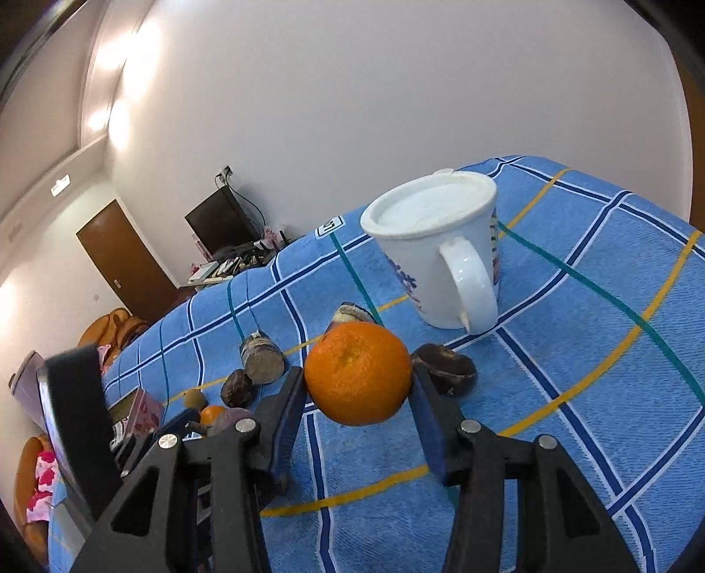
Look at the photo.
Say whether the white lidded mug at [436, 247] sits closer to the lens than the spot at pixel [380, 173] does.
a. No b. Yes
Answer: b. Yes
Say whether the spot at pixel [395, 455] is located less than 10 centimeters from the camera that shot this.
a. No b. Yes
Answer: a. No
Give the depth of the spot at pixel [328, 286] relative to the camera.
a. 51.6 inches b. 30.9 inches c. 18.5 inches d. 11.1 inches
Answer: d. 11.1 inches
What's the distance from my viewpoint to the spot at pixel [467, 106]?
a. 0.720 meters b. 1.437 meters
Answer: a. 0.720 meters
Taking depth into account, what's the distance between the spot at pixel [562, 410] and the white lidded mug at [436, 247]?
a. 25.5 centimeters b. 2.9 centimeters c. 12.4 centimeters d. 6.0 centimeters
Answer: c. 12.4 centimeters
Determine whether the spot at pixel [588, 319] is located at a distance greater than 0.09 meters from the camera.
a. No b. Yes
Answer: b. Yes
